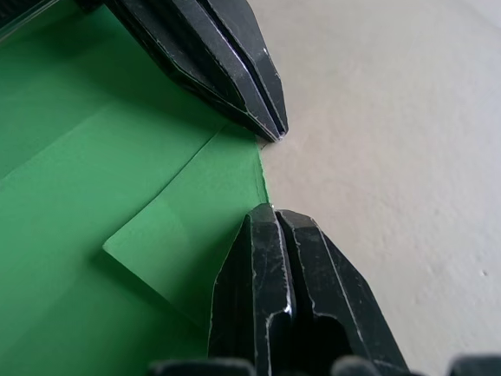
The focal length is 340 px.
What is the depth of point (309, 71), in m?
0.132
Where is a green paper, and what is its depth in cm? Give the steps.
Position in the image: (175, 244)
Endpoints: (153, 288), (258, 158)
Size in pixels = √((258 − 153)² + (288 − 158)²) = 167 px
Actual size ≈ 5.0 cm
Distance = focal length × actual size ÷ size in pixels = 340 × 5.0 ÷ 167 = 10.2 cm
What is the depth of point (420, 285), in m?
0.096
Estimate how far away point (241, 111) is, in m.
0.103
